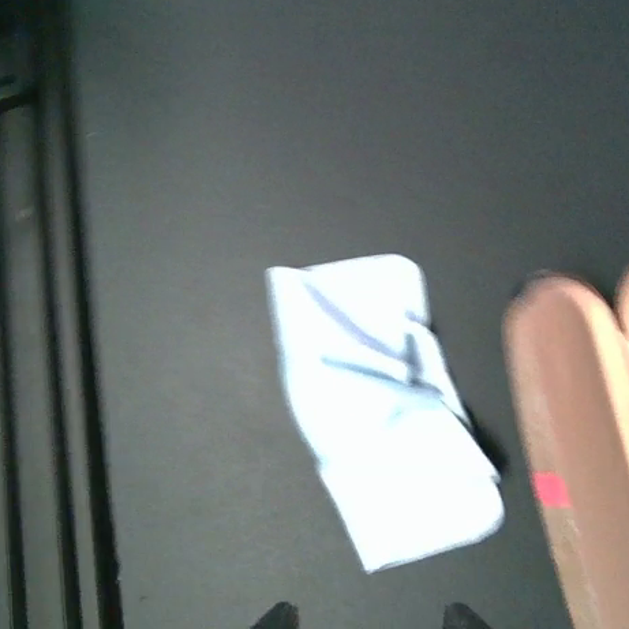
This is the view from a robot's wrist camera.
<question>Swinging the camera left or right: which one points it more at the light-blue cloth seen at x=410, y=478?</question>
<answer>right</answer>
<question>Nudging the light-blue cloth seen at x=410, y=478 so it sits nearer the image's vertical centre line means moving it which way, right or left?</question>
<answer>left</answer>
